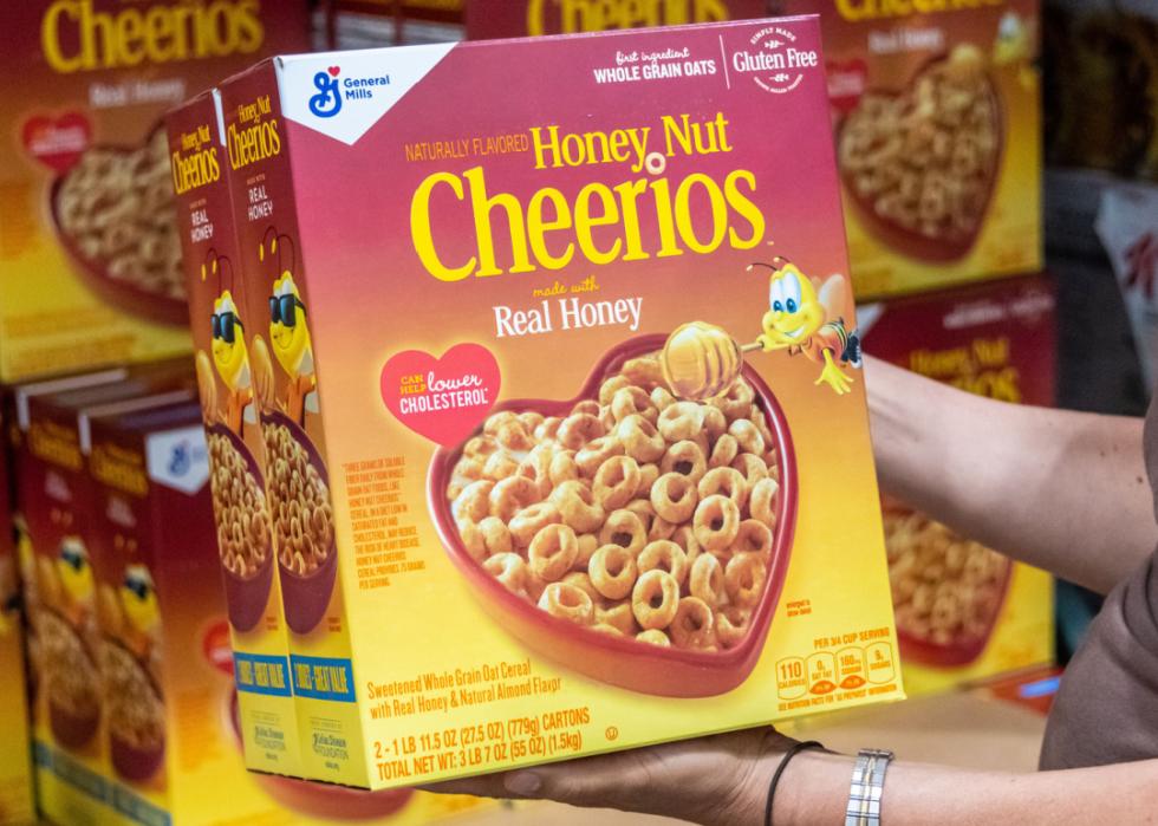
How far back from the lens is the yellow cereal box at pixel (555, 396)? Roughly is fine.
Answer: 110 cm
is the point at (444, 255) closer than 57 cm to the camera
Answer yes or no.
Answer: no
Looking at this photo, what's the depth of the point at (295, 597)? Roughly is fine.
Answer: 111 cm
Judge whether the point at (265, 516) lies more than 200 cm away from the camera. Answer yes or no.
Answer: no
